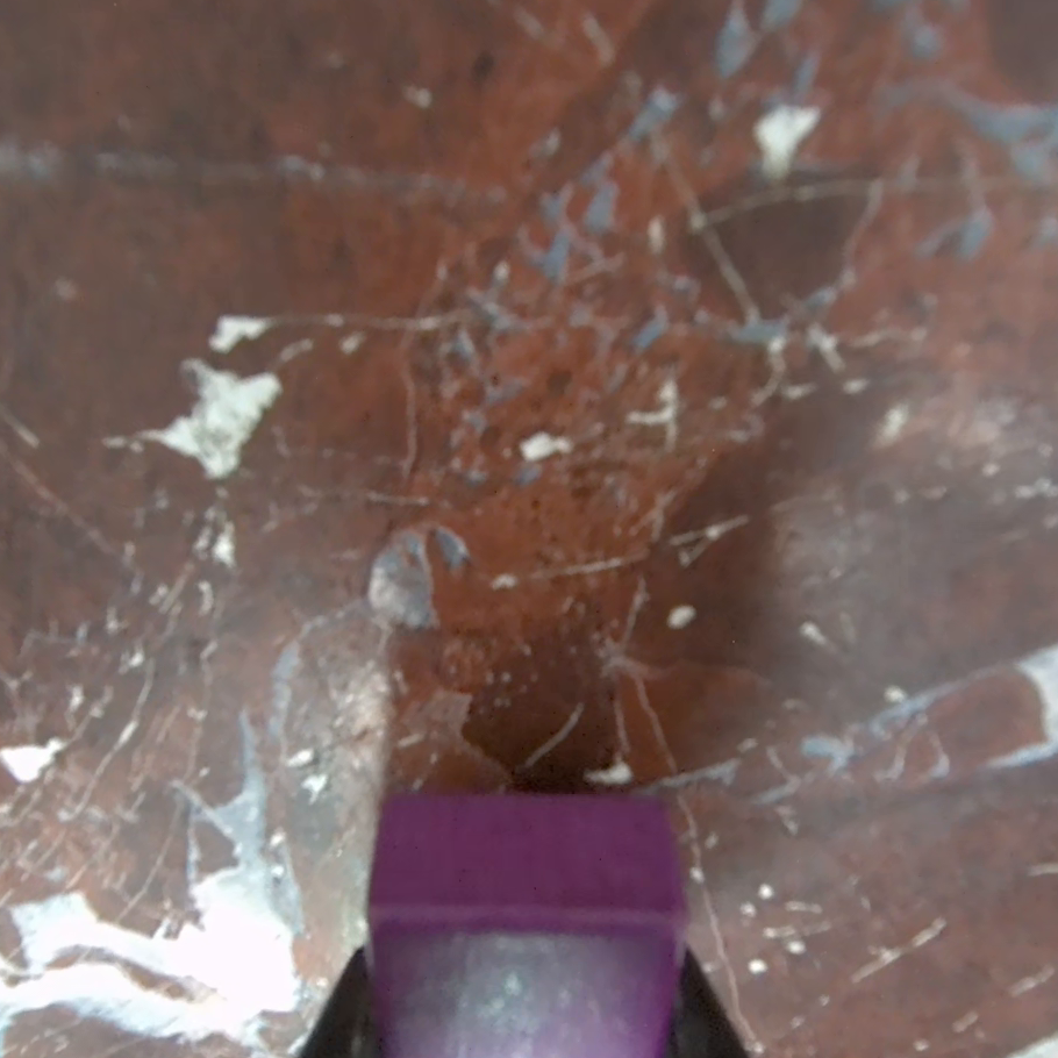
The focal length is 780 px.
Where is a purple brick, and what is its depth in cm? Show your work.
Pixel: (527, 879)
Edges: (378, 1008), (670, 1008)
Size in the image = 670 - 378 = 292 px
Actual size ≈ 2.9 cm
Depth = focal length * actual size / size in the image = 780 * 2.9 / 292 = 7.7 cm
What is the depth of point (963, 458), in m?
0.071
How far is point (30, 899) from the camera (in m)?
0.103
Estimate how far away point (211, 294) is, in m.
0.067
